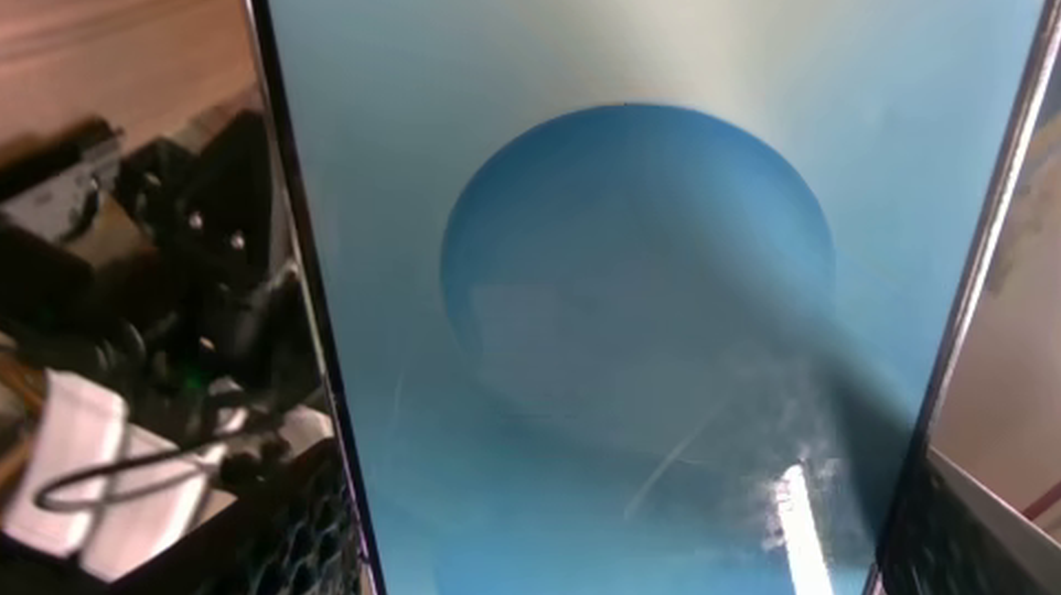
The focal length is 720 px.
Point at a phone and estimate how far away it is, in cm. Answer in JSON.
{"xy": [656, 47], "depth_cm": 6.4}
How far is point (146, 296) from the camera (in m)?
0.449
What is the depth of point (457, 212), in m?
0.072
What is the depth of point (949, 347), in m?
0.077
